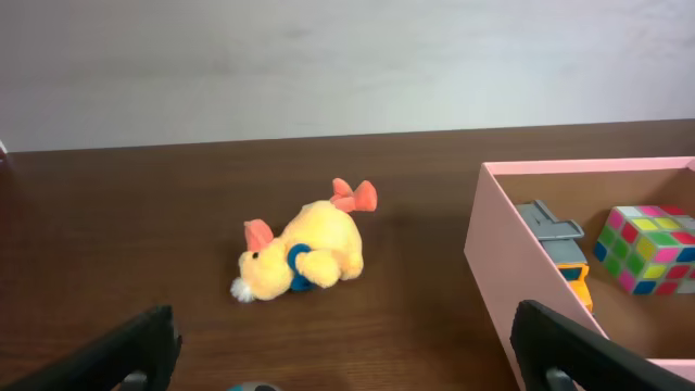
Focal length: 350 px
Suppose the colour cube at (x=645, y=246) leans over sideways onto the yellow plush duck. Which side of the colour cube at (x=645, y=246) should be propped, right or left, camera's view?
Left

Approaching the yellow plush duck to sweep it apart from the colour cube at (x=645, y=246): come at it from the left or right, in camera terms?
Right

